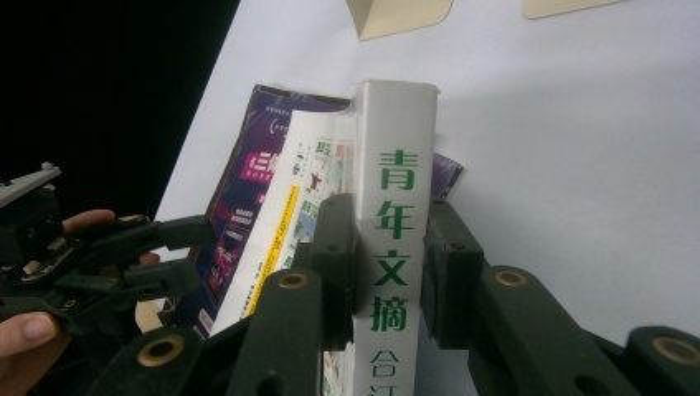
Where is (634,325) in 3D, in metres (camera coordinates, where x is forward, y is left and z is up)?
(0.135, -0.108, -0.048)

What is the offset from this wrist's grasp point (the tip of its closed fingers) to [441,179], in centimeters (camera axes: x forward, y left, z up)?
(9.2, -4.3, 1.8)

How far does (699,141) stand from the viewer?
139mm

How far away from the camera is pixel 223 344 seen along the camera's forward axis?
0.064 metres

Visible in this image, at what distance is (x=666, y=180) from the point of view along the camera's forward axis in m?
0.142

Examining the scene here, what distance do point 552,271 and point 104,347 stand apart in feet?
0.948

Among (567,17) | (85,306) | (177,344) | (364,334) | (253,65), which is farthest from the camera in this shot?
(253,65)

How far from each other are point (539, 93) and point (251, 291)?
0.206 metres

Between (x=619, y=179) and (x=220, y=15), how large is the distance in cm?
134.9

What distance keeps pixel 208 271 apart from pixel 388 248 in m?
0.276

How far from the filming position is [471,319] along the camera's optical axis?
7.6 cm

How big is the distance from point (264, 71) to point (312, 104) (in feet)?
0.512

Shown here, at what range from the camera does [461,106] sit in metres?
0.217

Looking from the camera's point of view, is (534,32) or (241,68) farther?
(241,68)

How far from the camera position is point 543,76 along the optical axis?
188 mm

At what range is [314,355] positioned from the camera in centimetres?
5.1

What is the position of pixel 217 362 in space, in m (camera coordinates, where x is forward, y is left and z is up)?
(0.063, 0.023, -0.029)

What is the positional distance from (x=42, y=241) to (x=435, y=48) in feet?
1.005

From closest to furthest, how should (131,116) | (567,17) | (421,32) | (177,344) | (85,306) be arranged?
1. (177,344)
2. (567,17)
3. (85,306)
4. (421,32)
5. (131,116)

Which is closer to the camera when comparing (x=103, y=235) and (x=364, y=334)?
(x=364, y=334)

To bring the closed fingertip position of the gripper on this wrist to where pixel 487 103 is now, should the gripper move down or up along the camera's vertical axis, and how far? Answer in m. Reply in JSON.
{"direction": "up", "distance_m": 0.062}

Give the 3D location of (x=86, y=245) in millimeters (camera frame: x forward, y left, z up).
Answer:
(268, 198, -35)

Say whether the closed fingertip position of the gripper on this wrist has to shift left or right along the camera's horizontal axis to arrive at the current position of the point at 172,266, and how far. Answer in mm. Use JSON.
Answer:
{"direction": "left", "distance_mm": 119}

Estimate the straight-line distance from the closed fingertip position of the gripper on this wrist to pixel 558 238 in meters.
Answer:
0.099

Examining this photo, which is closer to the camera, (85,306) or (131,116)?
(85,306)

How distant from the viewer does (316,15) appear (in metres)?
0.373

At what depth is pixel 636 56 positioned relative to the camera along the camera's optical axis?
0.162 meters
